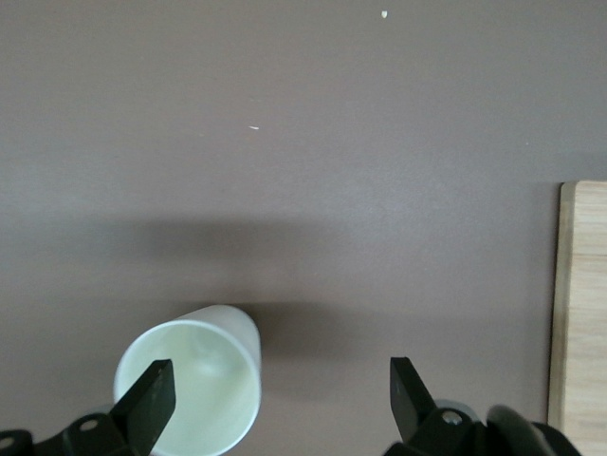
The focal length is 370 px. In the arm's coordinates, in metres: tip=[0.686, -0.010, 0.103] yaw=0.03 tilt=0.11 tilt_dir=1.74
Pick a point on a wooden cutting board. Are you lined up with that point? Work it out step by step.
Wooden cutting board: pixel (579, 361)
Spot straight below the gripper: (292, 309)
Offset right in the picture: about 0.202 m
Offset up in the picture: about -0.037 m
Picture right, in the arm's axes = (cos(yaw), sin(yaw)) = (cos(0.03), sin(0.03)) = (1.000, 0.030)
Picture up, in the arm's axes = (-sin(yaw), cos(yaw)) = (-0.030, 1.000)
Move = offset right * picture right + offset up * picture up = 0.202 * (1.000, 0.030) + (-0.037) * (-0.030, 1.000) = (0.203, -0.031) m
Target = tip + move = (0.686, -0.010) + (0.203, -0.031) = (0.889, -0.041) m
Length of the move = sqrt(0.203^2 + (-0.031)^2) = 0.205 m
Lined up (within 0.02 m)? 0.205 >= 0.02, so no
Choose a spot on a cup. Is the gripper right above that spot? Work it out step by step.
Cup: pixel (211, 344)
Spot straight below the gripper: (292, 309)
Offset right in the picture: about -0.060 m
Offset up in the picture: about -0.025 m
Picture right, in the arm's axes = (cos(yaw), sin(yaw)) = (cos(0.03), sin(0.03)) = (1.000, 0.030)
Picture up, in the arm's axes = (-sin(yaw), cos(yaw)) = (-0.030, 1.000)
Move = offset right * picture right + offset up * picture up = -0.060 * (1.000, 0.030) + (-0.025) * (-0.030, 1.000) = (-0.059, -0.027) m
Target = tip + move = (0.686, -0.010) + (-0.059, -0.027) = (0.627, -0.037) m
Length of the move = sqrt((-0.059)^2 + (-0.027)^2) = 0.065 m
Lined up (within 0.02 m)? 0.065 >= 0.02, so no
